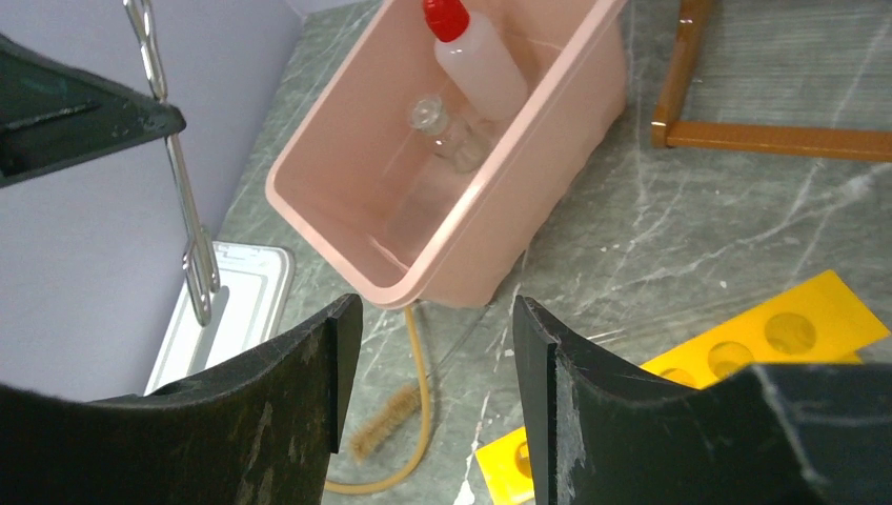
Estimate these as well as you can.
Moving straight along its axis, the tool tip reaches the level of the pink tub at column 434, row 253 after 0.108 m.
